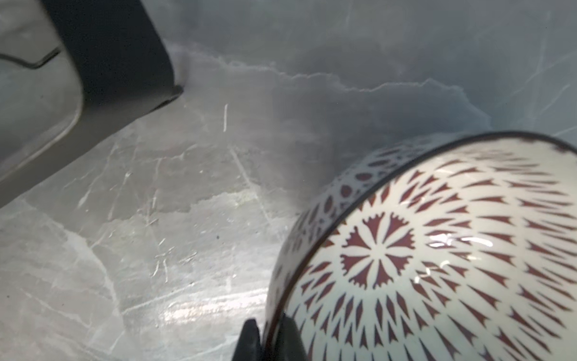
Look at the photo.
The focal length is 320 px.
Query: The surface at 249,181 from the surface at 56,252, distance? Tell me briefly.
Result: About 0.116 metres, straight-line.
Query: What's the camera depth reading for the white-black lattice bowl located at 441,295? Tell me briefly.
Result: Depth: 0.140 metres.
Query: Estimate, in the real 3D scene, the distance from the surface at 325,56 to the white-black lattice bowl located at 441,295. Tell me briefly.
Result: About 0.104 metres.
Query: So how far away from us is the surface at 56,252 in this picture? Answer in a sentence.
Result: The camera is 0.172 metres from the surface at 56,252.
